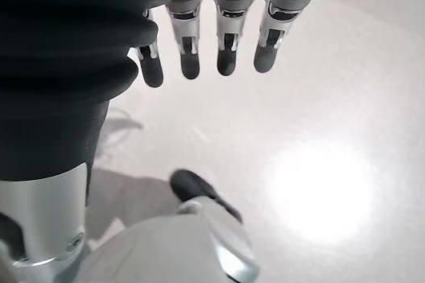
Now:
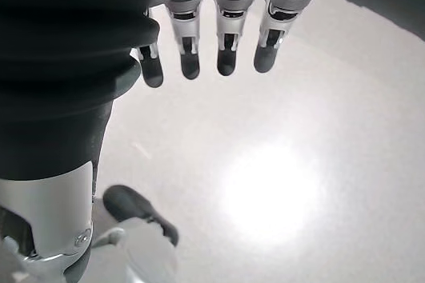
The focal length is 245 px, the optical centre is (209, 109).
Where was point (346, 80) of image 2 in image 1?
out of view
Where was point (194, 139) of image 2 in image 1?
[255, 125]
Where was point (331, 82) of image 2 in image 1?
[410, 62]
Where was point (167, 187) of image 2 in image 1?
[229, 173]
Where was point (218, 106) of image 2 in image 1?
[278, 92]
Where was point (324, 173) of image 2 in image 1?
[403, 164]
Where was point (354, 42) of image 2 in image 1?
out of view
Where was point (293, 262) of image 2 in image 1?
[366, 258]
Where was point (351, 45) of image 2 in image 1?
out of view
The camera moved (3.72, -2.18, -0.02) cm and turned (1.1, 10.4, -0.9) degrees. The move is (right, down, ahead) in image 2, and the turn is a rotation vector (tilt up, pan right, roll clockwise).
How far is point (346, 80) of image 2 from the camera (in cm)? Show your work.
Same point in image 1: out of view, so can't triangulate
Depth ≈ 67.1 cm
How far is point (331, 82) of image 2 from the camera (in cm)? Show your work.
Same point in image 1: (410, 62)
Lens distortion: small
Without the rotation = (410, 62) rotated by (-1.1, -10.4, 0.9) degrees = (345, 74)
Shift in x = 345 − 331 = 14 px
Pixels from centre = 345 − 209 = 136 px
Depth = (focal length × move right − pixels from centre × move ahead) / shift = (245 × 3.72 − 136 × (-0.02)) / 14 = (911.4 − (-2.72)) / 14 = 914.12 / 14 = 65.3 cm
